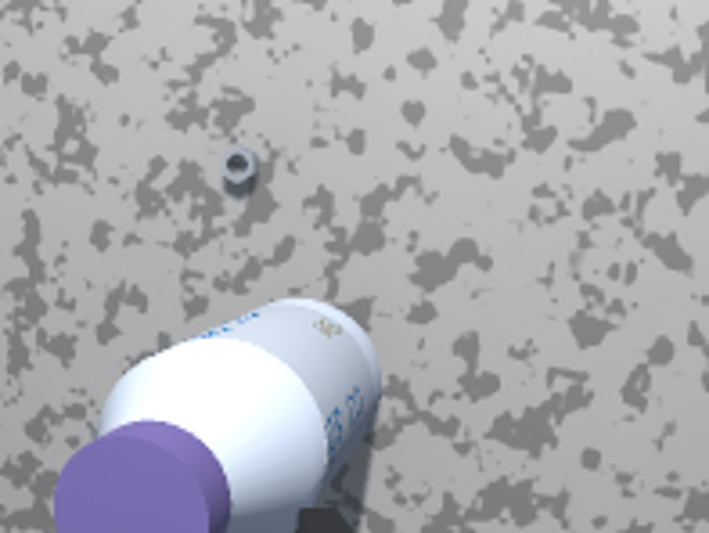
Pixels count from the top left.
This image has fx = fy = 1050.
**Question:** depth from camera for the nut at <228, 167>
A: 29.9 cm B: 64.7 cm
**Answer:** A: 29.9 cm

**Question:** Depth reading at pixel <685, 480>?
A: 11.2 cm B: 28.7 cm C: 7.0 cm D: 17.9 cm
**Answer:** B: 28.7 cm

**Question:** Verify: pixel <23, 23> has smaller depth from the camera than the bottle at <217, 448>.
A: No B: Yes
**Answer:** A: No

